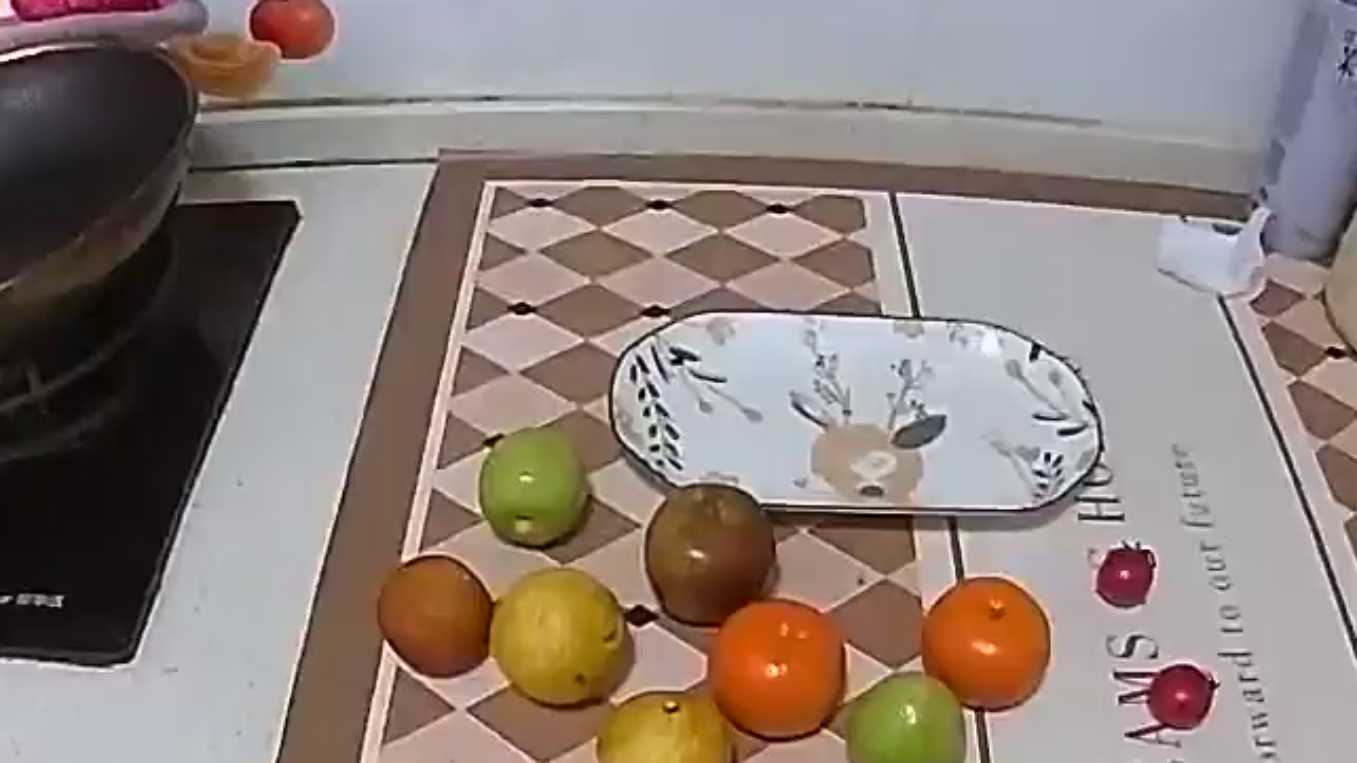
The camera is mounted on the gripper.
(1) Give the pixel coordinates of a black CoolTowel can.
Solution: I don't see the black CoolTowel can anywhere in the frame.
